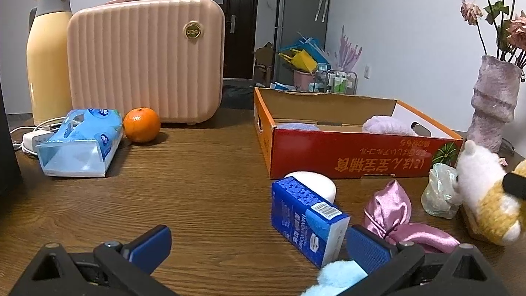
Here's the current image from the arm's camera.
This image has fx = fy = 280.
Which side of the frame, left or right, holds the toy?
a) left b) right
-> b) right
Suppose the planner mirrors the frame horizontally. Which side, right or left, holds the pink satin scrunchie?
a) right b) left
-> b) left
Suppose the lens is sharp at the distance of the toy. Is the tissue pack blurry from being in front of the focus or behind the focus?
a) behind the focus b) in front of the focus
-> a) behind the focus
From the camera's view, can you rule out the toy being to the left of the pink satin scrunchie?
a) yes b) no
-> a) yes
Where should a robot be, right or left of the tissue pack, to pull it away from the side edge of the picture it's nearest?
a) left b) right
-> b) right
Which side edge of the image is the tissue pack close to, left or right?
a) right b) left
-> b) left
